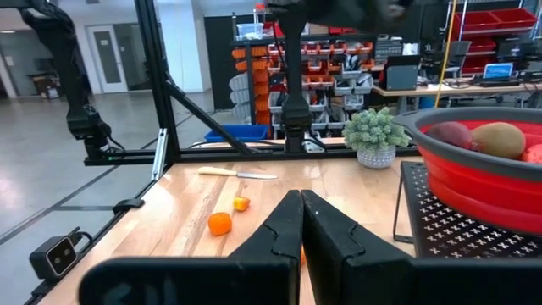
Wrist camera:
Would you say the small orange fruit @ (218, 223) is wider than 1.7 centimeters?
Yes.
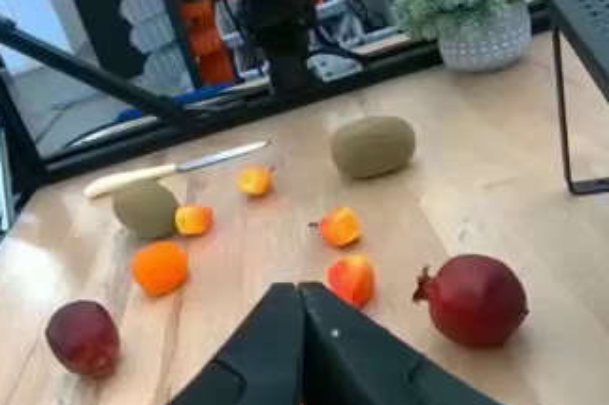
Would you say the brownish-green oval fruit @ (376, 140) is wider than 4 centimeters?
Yes.
